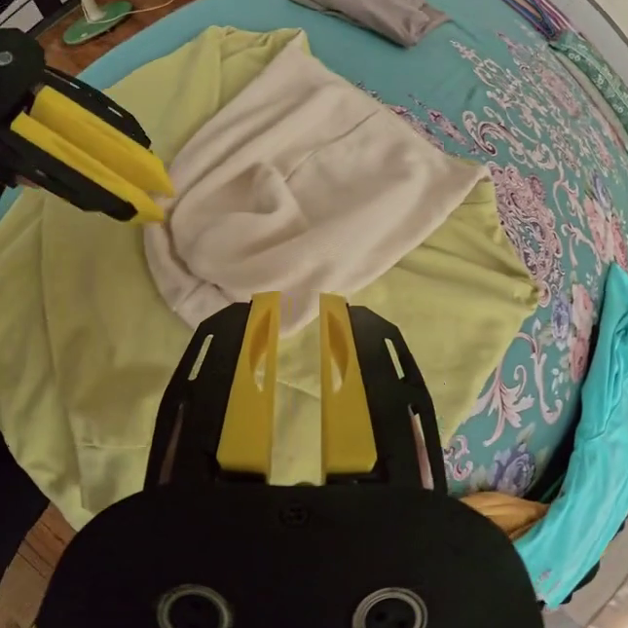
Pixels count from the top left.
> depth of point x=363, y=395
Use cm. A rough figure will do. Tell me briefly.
Looks like 8 centimetres.
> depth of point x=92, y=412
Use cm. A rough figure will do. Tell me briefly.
Looks like 18 centimetres.
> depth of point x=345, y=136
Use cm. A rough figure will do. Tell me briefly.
Looks like 23 centimetres.
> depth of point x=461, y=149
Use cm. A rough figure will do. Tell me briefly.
Looks like 29 centimetres.
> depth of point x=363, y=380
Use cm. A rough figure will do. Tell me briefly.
Looks like 8 centimetres.
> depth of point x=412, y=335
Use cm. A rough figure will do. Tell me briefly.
Looks like 25 centimetres.
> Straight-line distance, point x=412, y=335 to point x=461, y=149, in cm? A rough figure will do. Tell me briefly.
They're about 26 centimetres apart.
